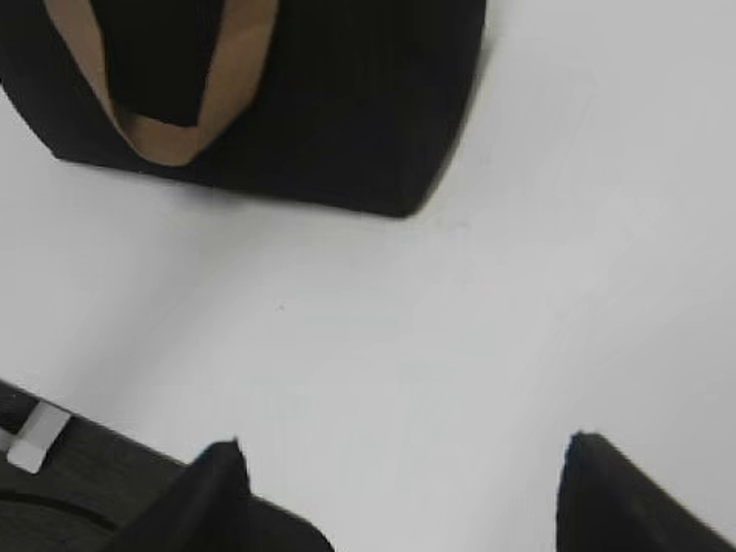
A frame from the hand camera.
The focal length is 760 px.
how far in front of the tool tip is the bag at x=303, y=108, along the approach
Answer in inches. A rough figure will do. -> 12 in.
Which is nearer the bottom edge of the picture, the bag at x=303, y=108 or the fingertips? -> The fingertips.
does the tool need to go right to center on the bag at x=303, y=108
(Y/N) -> N.
